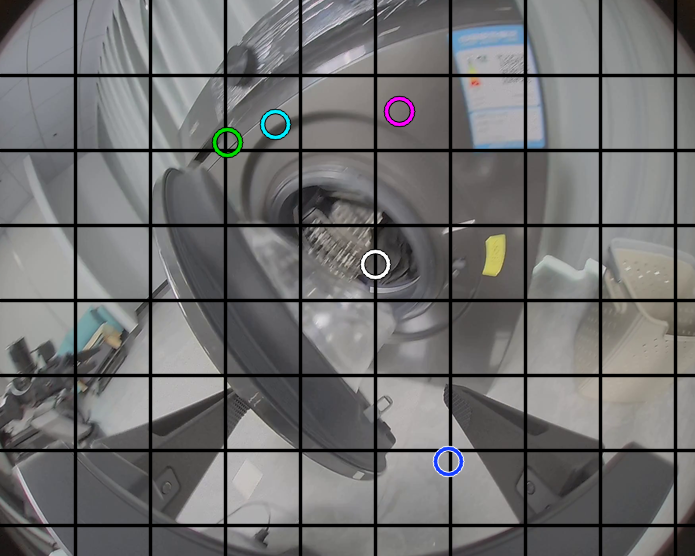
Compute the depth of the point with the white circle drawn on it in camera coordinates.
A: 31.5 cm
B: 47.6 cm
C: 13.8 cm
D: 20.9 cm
B: 47.6 cm
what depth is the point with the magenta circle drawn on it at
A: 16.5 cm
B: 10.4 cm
A: 16.5 cm
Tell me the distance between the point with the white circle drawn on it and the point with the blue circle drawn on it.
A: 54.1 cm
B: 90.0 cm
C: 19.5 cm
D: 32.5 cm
A: 54.1 cm
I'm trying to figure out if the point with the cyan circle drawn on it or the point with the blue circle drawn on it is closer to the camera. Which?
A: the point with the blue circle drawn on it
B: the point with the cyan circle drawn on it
B: the point with the cyan circle drawn on it
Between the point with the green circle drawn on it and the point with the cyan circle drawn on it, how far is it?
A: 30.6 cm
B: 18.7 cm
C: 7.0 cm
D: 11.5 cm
D: 11.5 cm
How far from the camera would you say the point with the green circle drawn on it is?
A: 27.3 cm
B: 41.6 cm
A: 27.3 cm
